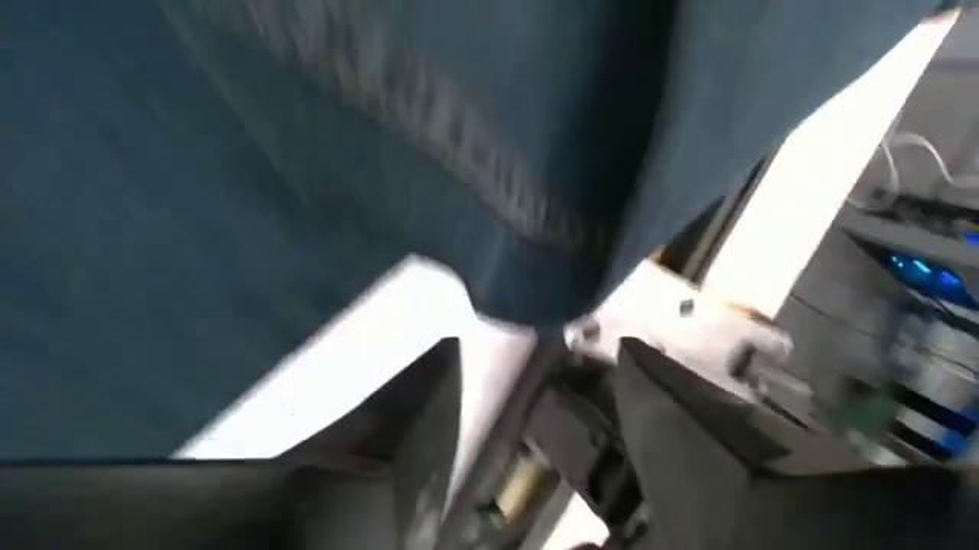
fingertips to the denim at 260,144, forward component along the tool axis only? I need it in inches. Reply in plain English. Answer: Looks like 3.1 inches.
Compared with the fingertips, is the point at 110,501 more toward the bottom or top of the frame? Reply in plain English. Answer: The point at 110,501 is closer to the bottom edge than the fingertips.
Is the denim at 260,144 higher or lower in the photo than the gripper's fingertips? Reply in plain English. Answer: The denim at 260,144 is higher in the photo.
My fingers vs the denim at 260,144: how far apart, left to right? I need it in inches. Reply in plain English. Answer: Something like 3.5 inches to the left.
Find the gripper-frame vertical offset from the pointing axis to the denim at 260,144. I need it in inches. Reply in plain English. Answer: 1.5 inches up.
